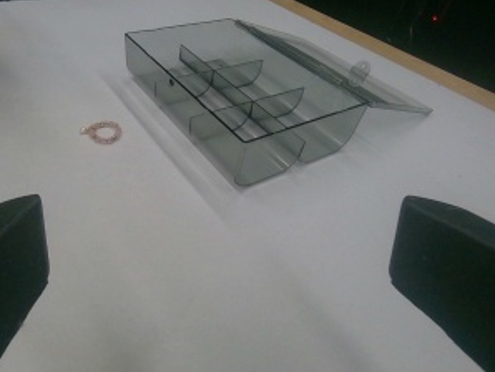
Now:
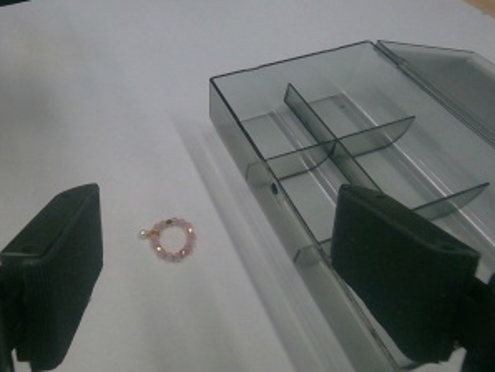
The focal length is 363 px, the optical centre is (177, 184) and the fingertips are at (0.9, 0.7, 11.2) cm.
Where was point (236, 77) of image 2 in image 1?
[144, 34]
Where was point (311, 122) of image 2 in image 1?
[198, 66]
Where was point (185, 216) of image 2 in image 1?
[113, 120]
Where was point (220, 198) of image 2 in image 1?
[137, 112]
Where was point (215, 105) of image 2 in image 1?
[130, 51]
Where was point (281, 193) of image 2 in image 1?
[176, 83]
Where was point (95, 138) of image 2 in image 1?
[41, 84]
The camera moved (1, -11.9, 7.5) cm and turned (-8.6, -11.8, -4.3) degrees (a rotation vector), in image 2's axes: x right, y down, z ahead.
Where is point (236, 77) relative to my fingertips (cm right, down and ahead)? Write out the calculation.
Same point in image 1: (144, 34)
Lens distortion: small
Without the rotation = (144, 34) rotated by (8.6, 11.8, 4.3) degrees = (234, -35)
Parallax in y = -35 - 77 = -112 px
Pixels from centre = -35 - 184 = -219 px
Depth = (focal length * move down - pixels from centre * move ahead) / parallax = (363 * (-11.9) - (-219) * 7.5) / (-112) = (-4319.7 - (-1642.5)) / (-112) = -2677.2 / (-112) = 23.9 cm
Right of the camera = (x - centre x) * depth / focal length = (236 - 177) * 23.9 / 363 = 3.9 cm
Down from the camera = (y - centre y) * depth / focal length = (77 - 184) * 23.9 / 363 = -7.0 cm
Offset = (right, down, depth) - fingertips = (3.9, -7.0, 23.9) - (0.9, 0.7, 11.2) = (3.0, -7.7, 12.7) cm
Is that point where the fingertips would close? no
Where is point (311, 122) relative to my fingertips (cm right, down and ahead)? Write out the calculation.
Same point in image 1: (198, 66)
Lens distortion: small
Without the rotation = (198, 66) rotated by (8.6, 11.8, 4.3) degrees = (291, 1)
Parallax in y = 1 - 122 = -121 px
Pixels from centre = 1 - 184 = -183 px
Depth = (focal length * move down - pixels from centre * move ahead) / parallax = (363 * (-11.9) - (-183) * 7.5) / (-121) = (-4319.7 - (-1372.5)) / (-121) = -2947.2 / (-121) = 24.4 cm
Right of the camera = (x - centre x) * depth / focal length = (311 - 177) * 24.4 / 363 = 9.0 cm
Down from the camera = (y - centre y) * depth / focal length = (122 - 184) * 24.4 / 363 = -4.2 cm
Offset = (right, down, depth) - fingertips = (9.0, -4.2, 24.4) - (0.9, 0.7, 11.2) = (8.1, -4.9, 13.2) cm
Is that point where the fingertips would close? no
